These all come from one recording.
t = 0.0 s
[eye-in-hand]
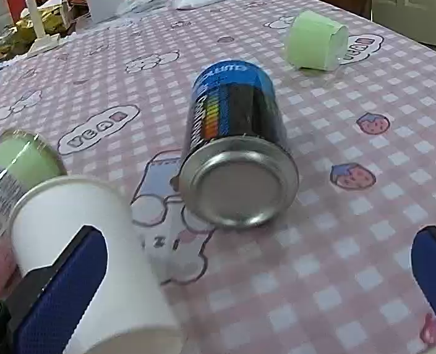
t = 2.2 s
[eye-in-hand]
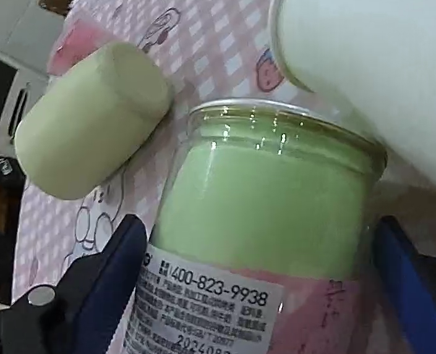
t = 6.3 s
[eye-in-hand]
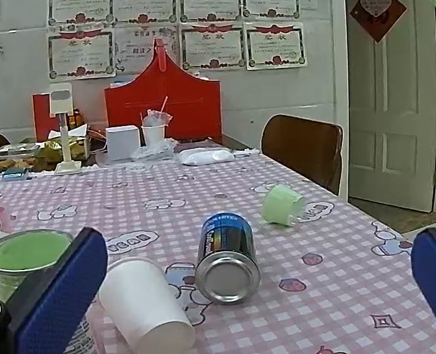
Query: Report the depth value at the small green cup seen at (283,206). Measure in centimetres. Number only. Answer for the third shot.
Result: 55.3
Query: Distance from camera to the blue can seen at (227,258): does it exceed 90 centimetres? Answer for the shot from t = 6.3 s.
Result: no
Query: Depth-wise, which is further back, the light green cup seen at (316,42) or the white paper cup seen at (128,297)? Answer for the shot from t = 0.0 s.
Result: light green cup
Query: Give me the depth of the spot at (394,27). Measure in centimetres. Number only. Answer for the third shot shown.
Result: 213.2
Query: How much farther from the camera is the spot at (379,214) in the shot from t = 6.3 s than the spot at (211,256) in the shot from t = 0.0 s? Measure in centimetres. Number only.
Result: 216.7
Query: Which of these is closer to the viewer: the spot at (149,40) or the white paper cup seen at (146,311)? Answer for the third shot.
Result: white paper cup seen at (146,311)
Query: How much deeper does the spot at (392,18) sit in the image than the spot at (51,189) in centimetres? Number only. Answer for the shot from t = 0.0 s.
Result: 195.5
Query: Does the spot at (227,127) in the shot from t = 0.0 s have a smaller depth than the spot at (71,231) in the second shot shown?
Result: yes
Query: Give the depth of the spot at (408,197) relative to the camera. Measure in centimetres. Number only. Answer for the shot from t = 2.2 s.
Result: 12.1
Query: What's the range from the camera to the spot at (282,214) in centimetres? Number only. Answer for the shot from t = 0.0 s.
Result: 23.0
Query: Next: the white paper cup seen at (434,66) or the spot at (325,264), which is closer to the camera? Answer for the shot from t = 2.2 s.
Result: white paper cup seen at (434,66)
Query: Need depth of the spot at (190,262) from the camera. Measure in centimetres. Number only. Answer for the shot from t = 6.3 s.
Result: 48.6
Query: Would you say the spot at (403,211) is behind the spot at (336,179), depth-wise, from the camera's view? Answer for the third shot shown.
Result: yes
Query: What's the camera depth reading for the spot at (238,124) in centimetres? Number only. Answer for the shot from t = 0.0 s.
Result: 19.7
